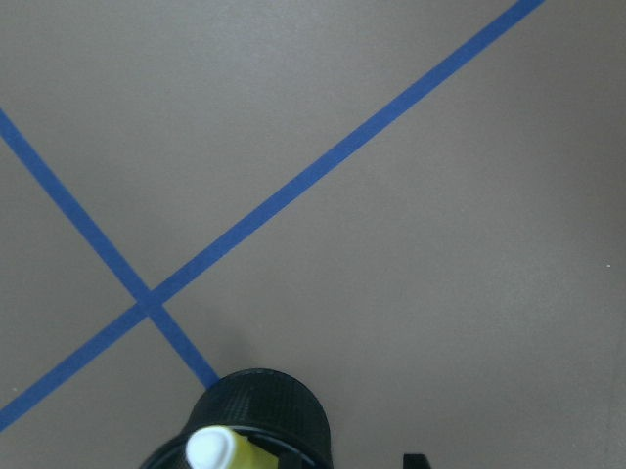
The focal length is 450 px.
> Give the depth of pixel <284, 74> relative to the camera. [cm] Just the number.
27.2
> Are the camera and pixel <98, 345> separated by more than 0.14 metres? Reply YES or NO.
YES
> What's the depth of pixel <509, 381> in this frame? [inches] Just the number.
10.6
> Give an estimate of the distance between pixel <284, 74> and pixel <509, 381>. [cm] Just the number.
22.8
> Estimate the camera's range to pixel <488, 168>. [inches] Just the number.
10.7
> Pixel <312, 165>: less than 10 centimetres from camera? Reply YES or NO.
NO
